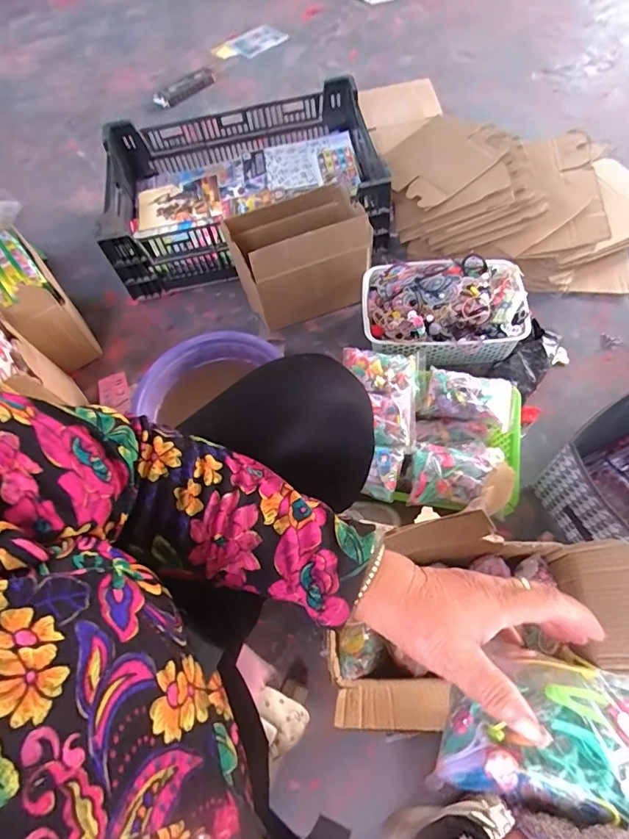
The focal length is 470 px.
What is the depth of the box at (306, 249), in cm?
93.0
